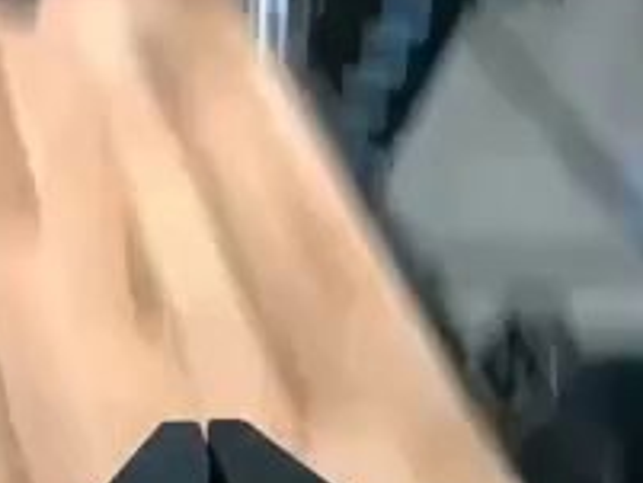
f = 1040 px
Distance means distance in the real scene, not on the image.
Please estimate how far the point at 465,417 lies from the point at 529,465.
1.4 inches
So how far away from us is the point at 209,407 in this picture?
17.6 inches
From the camera's point of view, which is nearer: the point at 532,279 or the point at 100,193?
the point at 100,193
When you look at this photo, can you tell me which of the two, the point at 500,116 or the point at 529,465, is positioned farther away from the camera that took it?
the point at 500,116
How far does the camera sit from the point at 465,417?
19.8 inches
How far apart, point to point, are the point at 500,116 and the point at 532,279?
23.0 inches
How far back from the lens is the point at 190,372?
18.1 inches
Any idea how far the point at 190,372 is from the point at 100,193?
4.9 inches
